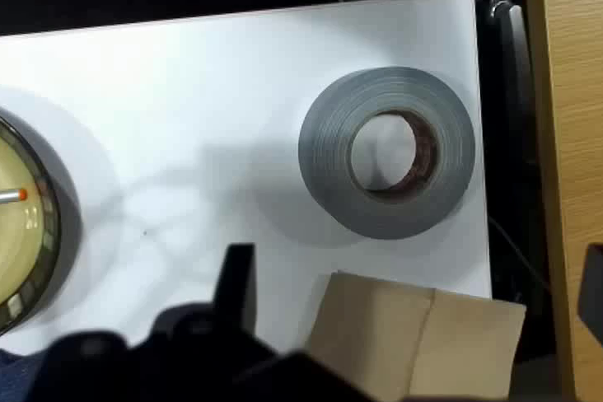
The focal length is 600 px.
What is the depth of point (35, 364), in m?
0.498
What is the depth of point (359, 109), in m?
0.510
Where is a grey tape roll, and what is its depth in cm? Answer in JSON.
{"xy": [391, 213], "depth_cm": 52.7}
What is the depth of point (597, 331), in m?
0.150
